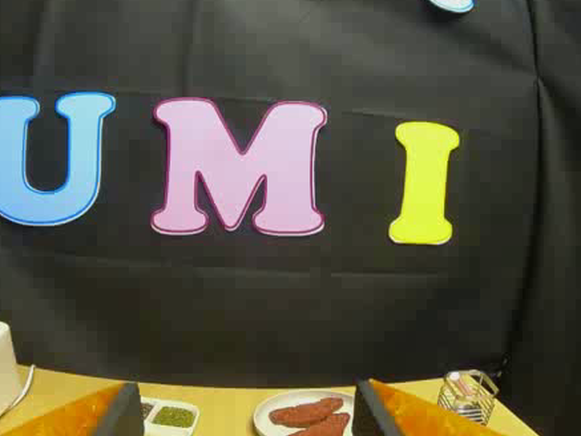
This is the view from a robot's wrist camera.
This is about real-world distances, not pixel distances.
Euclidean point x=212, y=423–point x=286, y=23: 92.2 centimetres
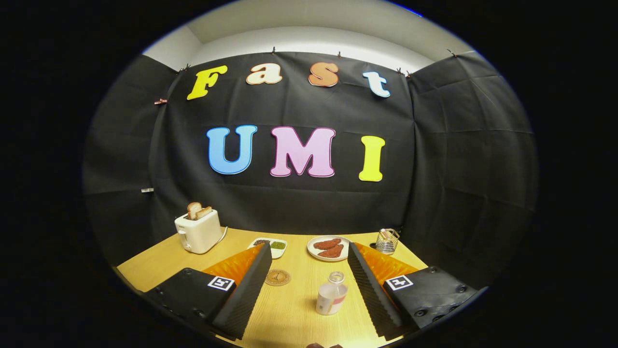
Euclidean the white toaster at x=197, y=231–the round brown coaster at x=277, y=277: 36.6 centimetres
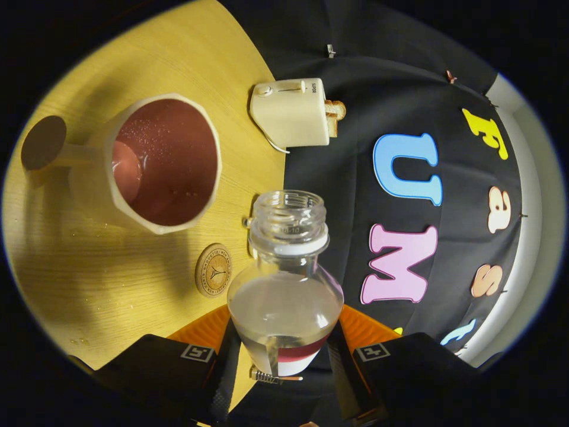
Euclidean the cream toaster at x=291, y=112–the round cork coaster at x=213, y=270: 36.2 centimetres
